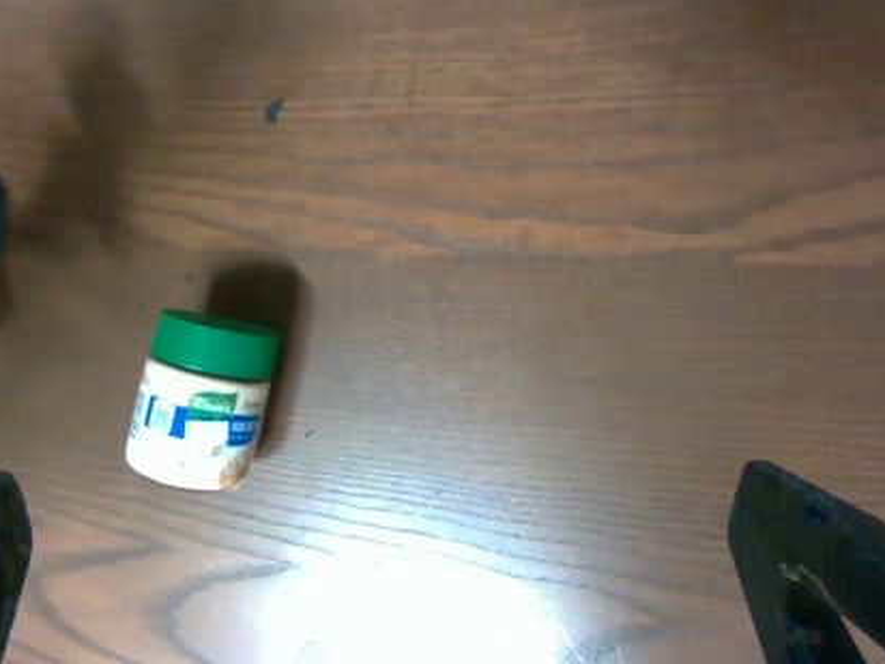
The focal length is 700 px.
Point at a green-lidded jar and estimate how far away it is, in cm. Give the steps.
Location: (213, 353)
Edge pixels: (180, 485), (221, 318)
Size in pixels = √((221 - 180)² + (485 - 318)²) = 172 px
Actual size ≈ 8.7 cm
Distance = focal length × actual size / size in pixels = 700 × 8.7 / 172 = 35.4 cm
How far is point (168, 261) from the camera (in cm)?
43.1
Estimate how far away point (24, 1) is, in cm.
47.7
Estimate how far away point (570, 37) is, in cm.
37.3
